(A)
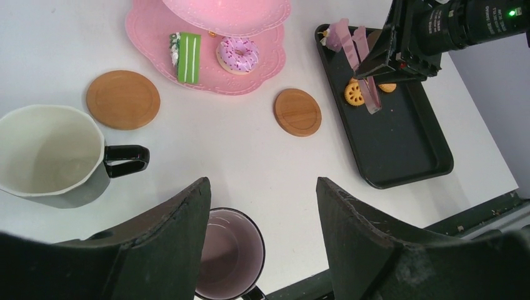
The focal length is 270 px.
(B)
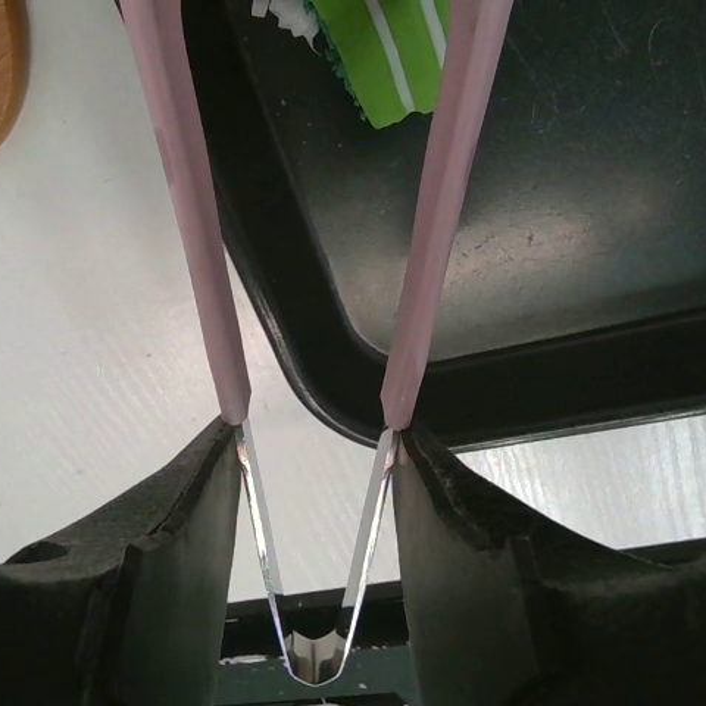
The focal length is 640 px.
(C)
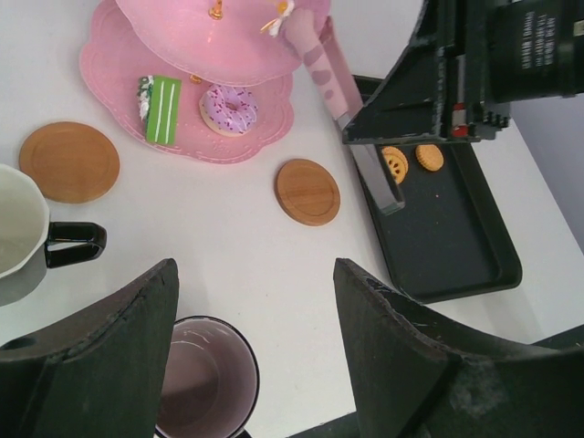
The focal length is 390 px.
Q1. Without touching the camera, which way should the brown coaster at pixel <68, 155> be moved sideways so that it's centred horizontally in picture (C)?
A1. Right

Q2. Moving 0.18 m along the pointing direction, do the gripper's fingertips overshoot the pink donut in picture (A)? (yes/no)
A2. No

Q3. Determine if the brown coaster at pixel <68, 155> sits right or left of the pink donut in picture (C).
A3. Left

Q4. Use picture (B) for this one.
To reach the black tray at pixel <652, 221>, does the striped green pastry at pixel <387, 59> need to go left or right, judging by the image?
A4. Right

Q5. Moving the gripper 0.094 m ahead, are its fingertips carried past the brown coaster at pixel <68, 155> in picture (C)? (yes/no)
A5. No

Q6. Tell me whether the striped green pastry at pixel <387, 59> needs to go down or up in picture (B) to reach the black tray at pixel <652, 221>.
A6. Down

